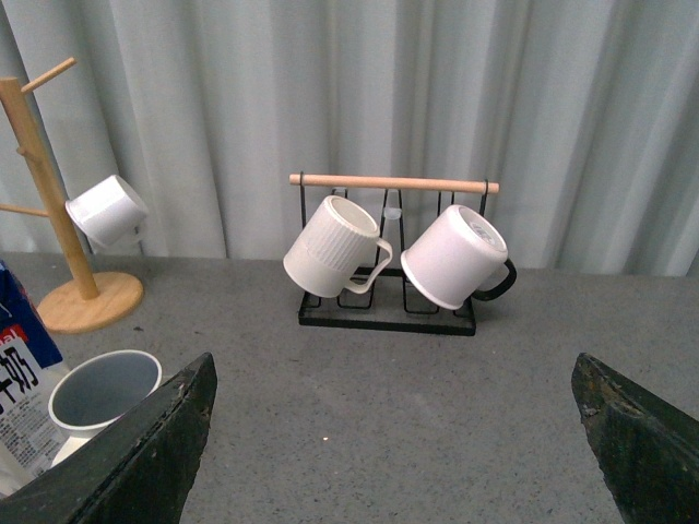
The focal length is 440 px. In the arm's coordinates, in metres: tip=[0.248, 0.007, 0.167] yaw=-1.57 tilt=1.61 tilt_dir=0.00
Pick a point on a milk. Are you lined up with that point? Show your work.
Milk: pixel (16, 405)
Going straight down, the gripper lands: below the picture
Gap right in the picture ≈ -0.254 m
Gap up in the picture ≈ 0.150 m
Picture right, in the arm's axes = (cos(yaw), sin(yaw)) = (cos(-1.57), sin(-1.57)) = (0.001, -1.000)
Picture up, in the arm's axes = (-sin(yaw), cos(yaw)) = (1.000, 0.001)
Move = gap right × picture right + gap up × picture up = -0.254 × (0.001, -1.000) + 0.150 × (1.000, 0.001) = (0.150, 0.254) m
Goal = tip + move = (0.248, 0.007) + (0.150, 0.254) = (0.398, 0.261) m
Length of the move = √(0.150² + 0.254²) = 0.295 m
Lined up (within 0.02 m)? 0.295 ≥ 0.02, so no
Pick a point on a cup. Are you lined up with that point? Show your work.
Cup: pixel (105, 391)
Going straight down, the gripper lands: below the picture
Gap right in the picture ≈ -0.222 m
Gap up in the picture ≈ 0.197 m
Picture right, in the arm's axes = (cos(yaw), sin(yaw)) = (cos(-1.57), sin(-1.57)) = (0.001, -1.000)
Picture up, in the arm's axes = (-sin(yaw), cos(yaw)) = (1.000, 0.001)
Move = gap right × picture right + gap up × picture up = -0.222 × (0.001, -1.000) + 0.197 × (1.000, 0.001) = (0.197, 0.222) m
Goal = tip + move = (0.248, 0.007) + (0.197, 0.222) = (0.445, 0.229) m
Length of the move = √(0.197² + 0.222²) = 0.297 m
Lined up (within 0.02 m)? 0.297 ≥ 0.02, so no
